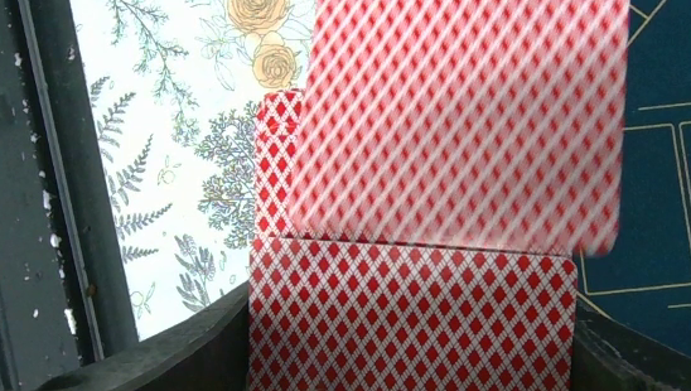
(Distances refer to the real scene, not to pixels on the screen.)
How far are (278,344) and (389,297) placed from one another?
0.024 metres

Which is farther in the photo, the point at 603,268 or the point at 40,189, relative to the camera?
the point at 40,189

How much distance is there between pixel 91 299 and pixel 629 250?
0.310 metres

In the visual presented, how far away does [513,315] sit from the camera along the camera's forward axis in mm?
96

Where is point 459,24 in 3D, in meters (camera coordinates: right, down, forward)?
(0.022, -0.033, 0.104)

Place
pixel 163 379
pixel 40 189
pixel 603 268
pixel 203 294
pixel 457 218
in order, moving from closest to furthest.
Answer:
pixel 163 379
pixel 457 218
pixel 603 268
pixel 203 294
pixel 40 189

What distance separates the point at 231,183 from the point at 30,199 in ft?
0.404

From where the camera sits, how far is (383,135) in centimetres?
10.6

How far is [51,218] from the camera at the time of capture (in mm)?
342

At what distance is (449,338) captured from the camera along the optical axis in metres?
0.099

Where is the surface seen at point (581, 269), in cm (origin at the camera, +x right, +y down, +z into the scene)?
(12.9, 4.0, 28.4)

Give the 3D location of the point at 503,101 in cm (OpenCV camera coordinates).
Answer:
(3.0, -1.8, 10.0)

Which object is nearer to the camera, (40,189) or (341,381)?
(341,381)

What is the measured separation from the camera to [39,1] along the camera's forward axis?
36.2cm

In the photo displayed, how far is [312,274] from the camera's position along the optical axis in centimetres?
10.7

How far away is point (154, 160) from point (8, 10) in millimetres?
137

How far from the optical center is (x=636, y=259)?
27.9cm

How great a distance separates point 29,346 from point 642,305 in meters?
0.350

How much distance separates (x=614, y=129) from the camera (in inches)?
3.68

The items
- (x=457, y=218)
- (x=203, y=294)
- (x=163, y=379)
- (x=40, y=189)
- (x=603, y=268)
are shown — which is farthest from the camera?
(x=40, y=189)

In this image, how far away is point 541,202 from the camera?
9.6cm

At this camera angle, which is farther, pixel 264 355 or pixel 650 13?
pixel 650 13

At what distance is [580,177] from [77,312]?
1.048 feet
